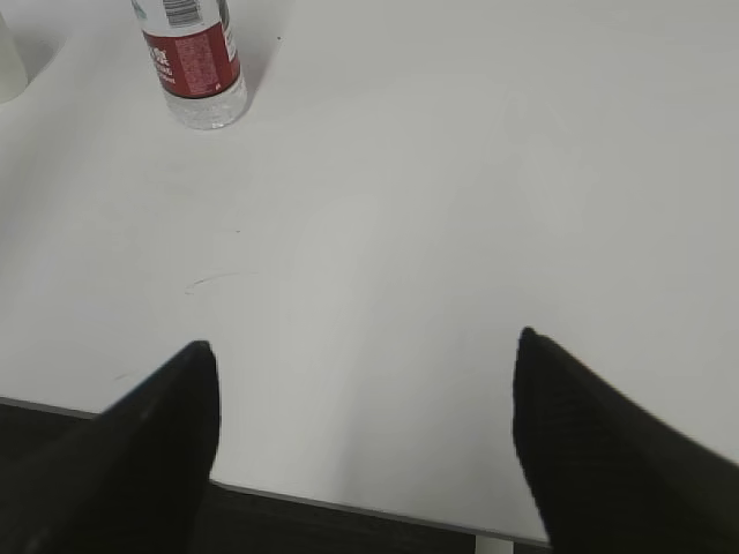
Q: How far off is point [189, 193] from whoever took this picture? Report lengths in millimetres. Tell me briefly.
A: About 423 mm.
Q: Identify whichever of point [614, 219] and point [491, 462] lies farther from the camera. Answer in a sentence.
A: The more distant is point [614, 219].
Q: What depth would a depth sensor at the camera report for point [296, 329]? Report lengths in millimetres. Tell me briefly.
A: Roughly 363 mm from the viewpoint.
